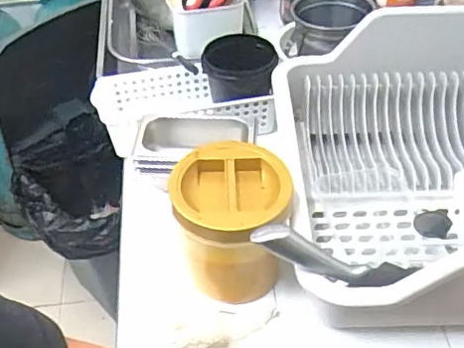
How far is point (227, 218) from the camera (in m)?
0.608
